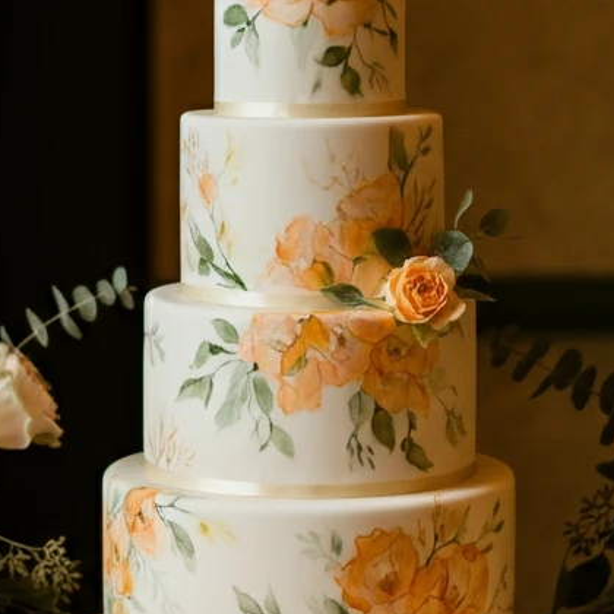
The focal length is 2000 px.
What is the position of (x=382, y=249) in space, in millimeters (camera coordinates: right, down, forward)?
(59, -45, 1574)

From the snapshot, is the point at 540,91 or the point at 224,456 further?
the point at 540,91

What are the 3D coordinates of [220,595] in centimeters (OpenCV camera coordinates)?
(-7, 22, 154)

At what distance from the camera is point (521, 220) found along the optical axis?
142 inches

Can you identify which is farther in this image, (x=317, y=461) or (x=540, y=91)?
(x=540, y=91)

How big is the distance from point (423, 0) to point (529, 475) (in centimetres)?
87

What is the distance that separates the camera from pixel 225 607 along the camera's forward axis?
1.54 meters

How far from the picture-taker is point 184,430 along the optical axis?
5.25 ft

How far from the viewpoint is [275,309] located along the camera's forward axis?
5.20 ft

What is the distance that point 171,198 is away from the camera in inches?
137

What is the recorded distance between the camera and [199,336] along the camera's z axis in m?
1.59

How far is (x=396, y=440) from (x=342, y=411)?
52mm

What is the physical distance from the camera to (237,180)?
1.60m

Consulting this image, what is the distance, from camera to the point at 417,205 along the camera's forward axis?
1.62 metres

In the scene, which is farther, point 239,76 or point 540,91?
point 540,91

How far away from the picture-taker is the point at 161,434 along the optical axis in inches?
64.1

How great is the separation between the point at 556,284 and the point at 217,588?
2123mm

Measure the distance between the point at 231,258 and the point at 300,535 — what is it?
0.77ft

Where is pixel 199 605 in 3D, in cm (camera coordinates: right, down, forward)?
(-8, 23, 155)

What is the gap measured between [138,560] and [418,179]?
38 cm

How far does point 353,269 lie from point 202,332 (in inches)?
5.1
